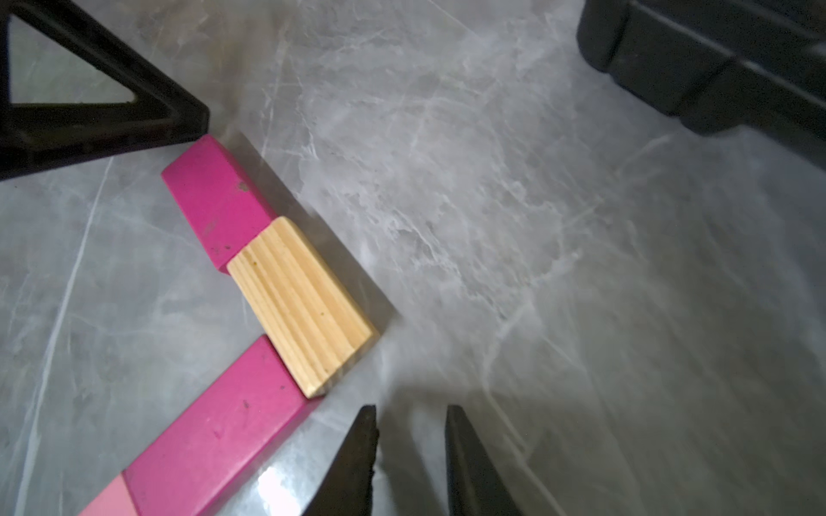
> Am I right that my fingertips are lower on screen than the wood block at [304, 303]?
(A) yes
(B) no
A
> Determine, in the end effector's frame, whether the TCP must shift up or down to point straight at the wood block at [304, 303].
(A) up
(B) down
A
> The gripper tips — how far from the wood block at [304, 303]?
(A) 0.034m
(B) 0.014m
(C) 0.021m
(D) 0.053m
D
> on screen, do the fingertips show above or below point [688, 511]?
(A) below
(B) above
B
